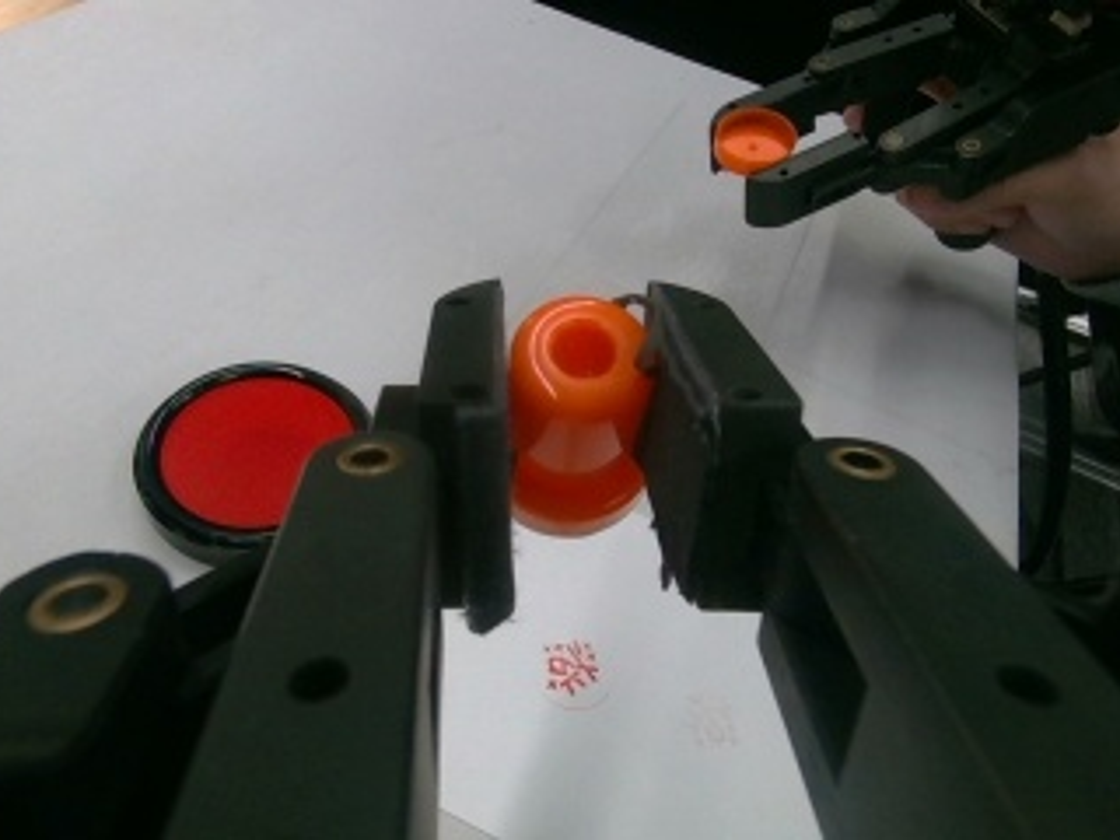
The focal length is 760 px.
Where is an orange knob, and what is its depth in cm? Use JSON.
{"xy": [579, 390], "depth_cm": 9.7}
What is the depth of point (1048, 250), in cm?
29.8
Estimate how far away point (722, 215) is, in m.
0.371
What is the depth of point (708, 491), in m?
0.080
